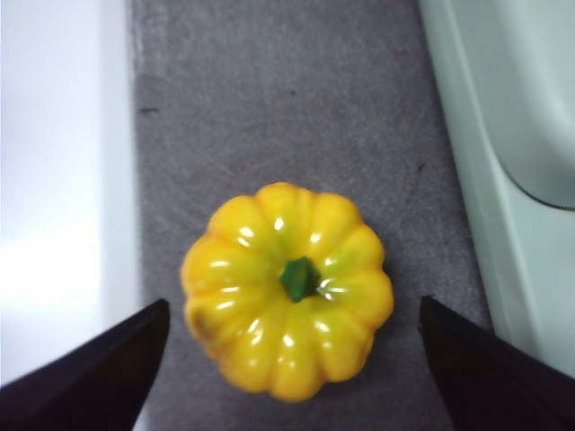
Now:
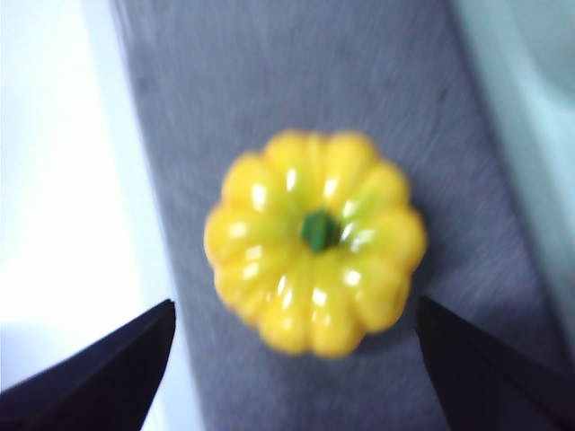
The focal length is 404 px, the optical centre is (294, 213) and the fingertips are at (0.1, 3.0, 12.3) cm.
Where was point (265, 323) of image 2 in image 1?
[229, 359]
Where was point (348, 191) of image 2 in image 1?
[330, 246]
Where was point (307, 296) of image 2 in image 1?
[276, 339]
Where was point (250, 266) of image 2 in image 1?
[225, 300]
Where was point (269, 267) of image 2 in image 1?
[243, 304]
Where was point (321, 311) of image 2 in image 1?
[287, 355]
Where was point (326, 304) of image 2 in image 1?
[293, 350]
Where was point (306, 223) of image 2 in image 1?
[286, 270]
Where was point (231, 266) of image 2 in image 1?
[205, 297]
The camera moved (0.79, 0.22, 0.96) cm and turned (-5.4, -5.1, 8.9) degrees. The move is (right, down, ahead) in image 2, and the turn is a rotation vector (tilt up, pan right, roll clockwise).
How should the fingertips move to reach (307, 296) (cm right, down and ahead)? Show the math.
Match in image 1: (276, 339)
Lens distortion: small
With the camera's turn undone = (276, 339) rotated by (5.4, 5.1, -8.9) degrees = (328, 297)
Parallax in x = 328 − 307 = 21 px
Pixels from centre = 328 − 294 = 34 px
Depth = (focal length × move right − pixels from centre × move ahead) / parallax = (404 × 0.79 − 34 × 0.96) / 21 = (319.16 − 32.64) / 21 = 286.52 / 21 = 13.6 cm
Right of the camera = (x − centre x) × depth / focal length = (307 − 294) × 13.6 / 404 = 0.4 cm
Down from the camera = (y − centre y) × depth / focal length = (296 − 213) × 13.6 / 404 = 2.8 cm
Offset = (right, down, depth) − fingertips = (0.4, 2.8, 13.6) − (0.1, 3.0, 12.3) = (0.3, -0.2, 1.3) cm
Between the fingers? maybe
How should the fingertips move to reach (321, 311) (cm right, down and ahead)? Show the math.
Match in image 1: (287, 355)
Lens distortion: small
With the camera's turn undone = (287, 355) rotated by (5.4, 5.1, -8.9) degrees = (341, 311)
Parallax in x = 341 − 321 = 20 px
Pixels from centre = 341 − 294 = 47 px
Depth = (focal length × move right − pixels from centre × move ahead) / parallax = (404 × 0.79 − 47 × 0.96) / 20 = (319.16 − 45.12) / 20 = 274.04 / 20 = 13.7 cm
Right of the camera = (x − centre x) × depth / focal length = (321 − 294) × 13.7 / 404 = 0.9 cm
Down from the camera = (y − centre y) × depth / focal length = (311 − 213) × 13.7 / 404 = 3.3 cm
Offset = (right, down, depth) − fingertips = (0.9, 3.3, 13.7) − (0.1, 3.0, 12.3) = (0.8, 0.3, 1.4) cm
Between the fingers? maybe
